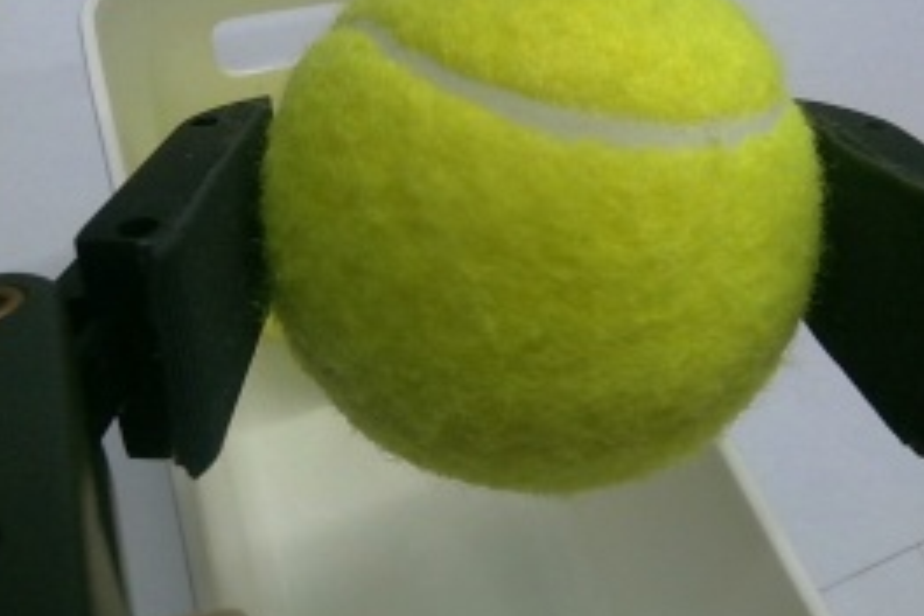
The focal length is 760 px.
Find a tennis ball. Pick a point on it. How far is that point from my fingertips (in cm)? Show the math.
Where the fingertips would meet: at (512, 184), depth: about 10.8 cm
Tennis ball: at (544, 169), depth: about 7.5 cm
Ahead = object depth - fingertip depth = 7.5 - 10.8 = -3.3 cm
Right of the fingertips: about 0.2 cm
Down from the fingertips: about 0.0 cm
Straight-line distance = sqrt(ahead^2 + right^2 + down^2) = sqrt((-3.3)^2 + 0.2^2 + 0.0^2) = 3.3 cm
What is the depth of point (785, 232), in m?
0.086
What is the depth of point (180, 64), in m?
0.215
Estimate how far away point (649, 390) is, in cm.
8.1
